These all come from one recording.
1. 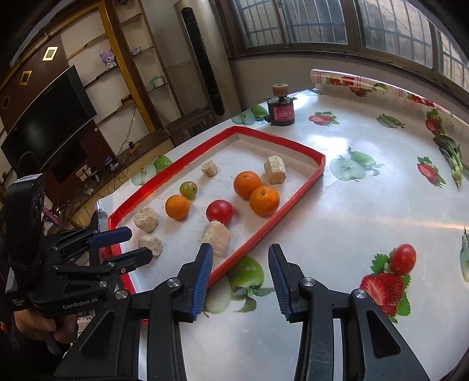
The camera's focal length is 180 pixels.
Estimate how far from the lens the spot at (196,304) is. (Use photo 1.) Around 7.2 cm.
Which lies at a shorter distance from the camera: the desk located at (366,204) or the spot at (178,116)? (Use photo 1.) The desk located at (366,204).
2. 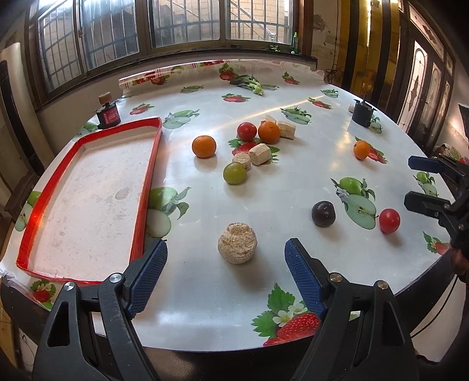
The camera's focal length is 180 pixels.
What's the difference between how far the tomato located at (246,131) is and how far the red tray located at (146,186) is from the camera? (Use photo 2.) Around 8.5 cm.
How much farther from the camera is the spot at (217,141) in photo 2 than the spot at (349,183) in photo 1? 7.3 cm.
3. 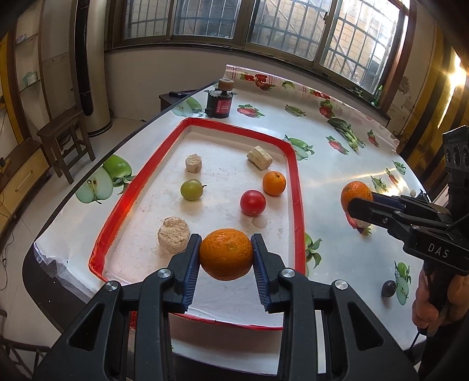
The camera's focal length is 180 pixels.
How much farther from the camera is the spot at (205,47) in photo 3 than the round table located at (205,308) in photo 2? 97.0 cm.
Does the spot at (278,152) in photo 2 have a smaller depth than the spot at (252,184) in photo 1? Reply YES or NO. NO.
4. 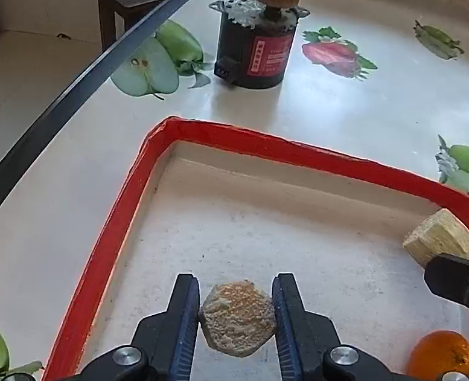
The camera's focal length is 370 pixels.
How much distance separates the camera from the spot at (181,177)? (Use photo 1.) Around 31.6 cm.
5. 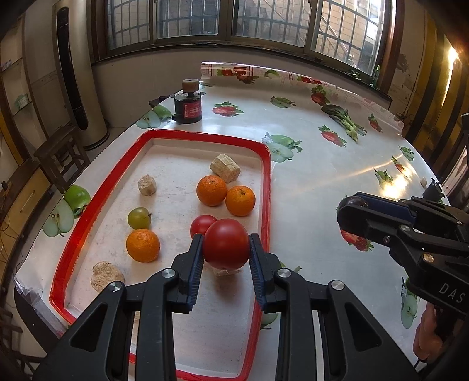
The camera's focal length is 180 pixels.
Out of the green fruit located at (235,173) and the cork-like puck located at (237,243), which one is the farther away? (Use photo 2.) The green fruit.
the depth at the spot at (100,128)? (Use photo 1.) Around 144.0 cm.
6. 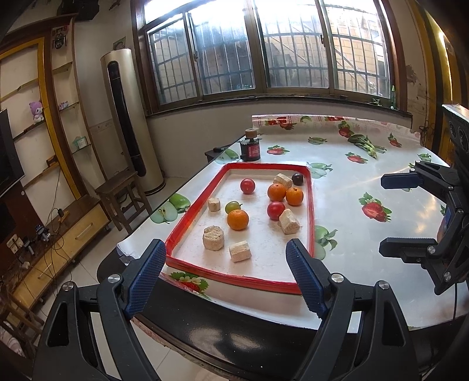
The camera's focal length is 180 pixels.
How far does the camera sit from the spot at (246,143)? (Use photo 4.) Around 21.1 cm.
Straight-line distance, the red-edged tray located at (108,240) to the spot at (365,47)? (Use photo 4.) Around 32.6 cm.
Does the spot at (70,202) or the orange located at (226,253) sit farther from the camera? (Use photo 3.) The spot at (70,202).
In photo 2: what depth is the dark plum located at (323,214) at Around 16.6 cm.
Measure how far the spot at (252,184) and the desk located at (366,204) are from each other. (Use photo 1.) Around 15.3 cm.
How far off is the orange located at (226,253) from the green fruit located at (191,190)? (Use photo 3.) Around 12.8 cm.
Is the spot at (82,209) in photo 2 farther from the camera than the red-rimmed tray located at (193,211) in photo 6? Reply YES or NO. NO.
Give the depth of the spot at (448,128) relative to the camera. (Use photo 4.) Around 29.3 cm.
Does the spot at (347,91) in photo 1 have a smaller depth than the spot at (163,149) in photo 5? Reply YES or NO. NO.
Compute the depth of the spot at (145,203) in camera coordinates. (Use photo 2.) Around 18.3 cm.
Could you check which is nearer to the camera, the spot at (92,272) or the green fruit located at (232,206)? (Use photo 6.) The green fruit located at (232,206).
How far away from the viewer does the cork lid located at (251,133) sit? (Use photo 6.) Around 49.3 cm.
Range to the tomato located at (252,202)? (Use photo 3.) Around 21.2 cm.
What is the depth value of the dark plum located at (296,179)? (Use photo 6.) Around 37.5 cm.
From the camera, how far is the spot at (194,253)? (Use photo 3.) Around 9.9 cm.
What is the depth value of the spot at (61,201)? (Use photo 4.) Around 18.1 cm.
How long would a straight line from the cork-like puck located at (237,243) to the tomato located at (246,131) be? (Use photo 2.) Around 19.5 cm.
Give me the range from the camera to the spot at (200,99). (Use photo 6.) Around 171.1 cm.
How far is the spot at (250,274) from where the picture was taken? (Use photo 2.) Around 14.7 cm.
